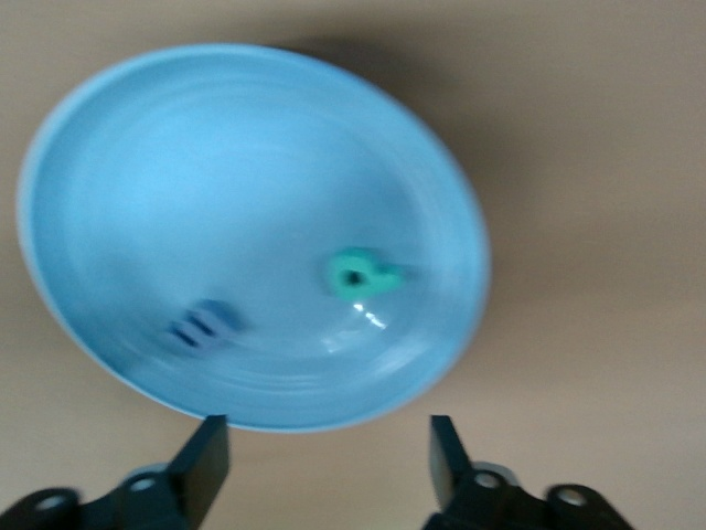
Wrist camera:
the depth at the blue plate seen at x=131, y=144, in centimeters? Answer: Its depth is about 17.0 cm.
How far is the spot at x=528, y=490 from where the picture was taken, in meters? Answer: The depth is 0.317 m.
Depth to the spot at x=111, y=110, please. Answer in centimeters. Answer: About 15.6 cm.
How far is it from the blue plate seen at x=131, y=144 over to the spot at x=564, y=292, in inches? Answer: About 8.4 in, straight-line.
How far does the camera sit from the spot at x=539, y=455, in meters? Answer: Maybe 0.294 m.
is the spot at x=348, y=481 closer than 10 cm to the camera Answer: no
